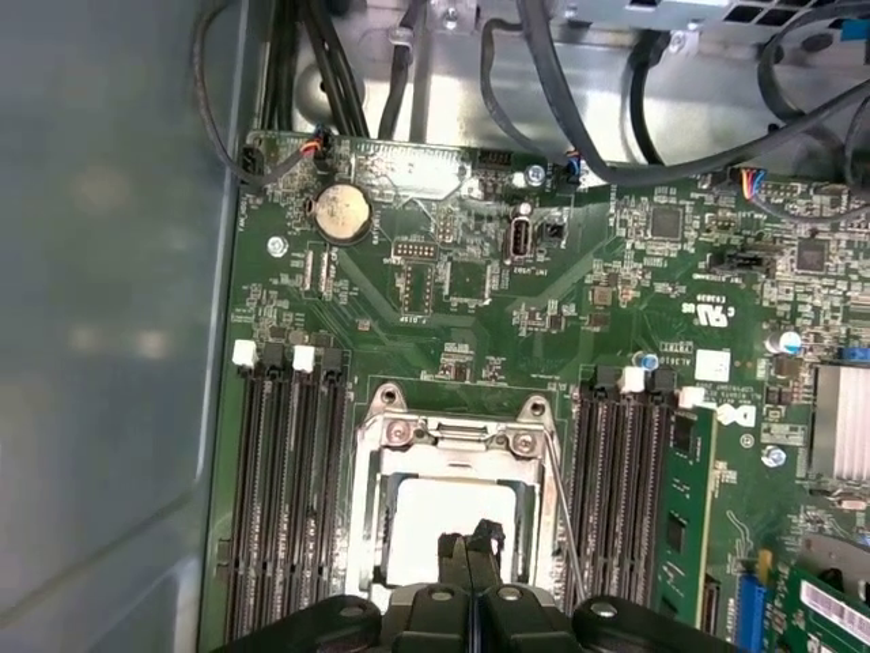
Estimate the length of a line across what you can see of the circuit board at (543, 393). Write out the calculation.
Real size ~ 22.7 cm
Endpoints: (222, 393), (813, 393)
Size in the image = 813 - 222 = 591 px
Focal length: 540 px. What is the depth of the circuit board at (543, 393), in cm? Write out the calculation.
Distance = focal length * real size / size in the image = 540 * 22.7 / 591 = 20.7 cm
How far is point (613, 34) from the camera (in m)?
0.219
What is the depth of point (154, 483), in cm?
16.2
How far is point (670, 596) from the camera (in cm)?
18.8
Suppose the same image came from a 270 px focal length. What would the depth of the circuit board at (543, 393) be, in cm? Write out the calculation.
Distance = focal length * real size / size in the image = 270 * 22.7 / 591 = 10.4 cm
